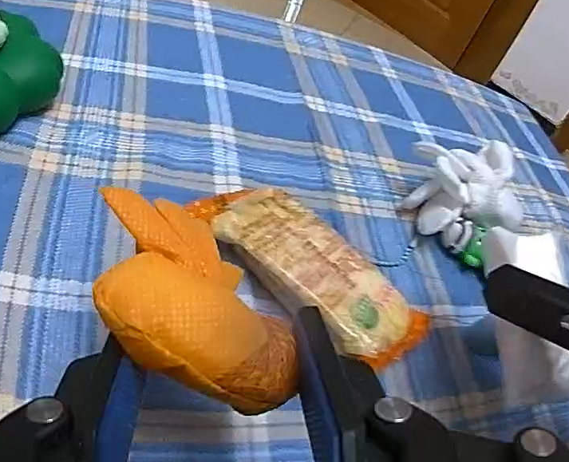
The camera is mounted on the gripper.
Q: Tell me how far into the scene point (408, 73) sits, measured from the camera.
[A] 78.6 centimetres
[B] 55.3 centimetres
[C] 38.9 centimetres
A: C
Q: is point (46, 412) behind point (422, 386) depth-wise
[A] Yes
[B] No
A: B
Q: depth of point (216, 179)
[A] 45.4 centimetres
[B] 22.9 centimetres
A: B
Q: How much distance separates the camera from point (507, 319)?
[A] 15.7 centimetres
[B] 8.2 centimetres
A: A
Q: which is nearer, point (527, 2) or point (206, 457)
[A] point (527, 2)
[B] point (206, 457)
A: B
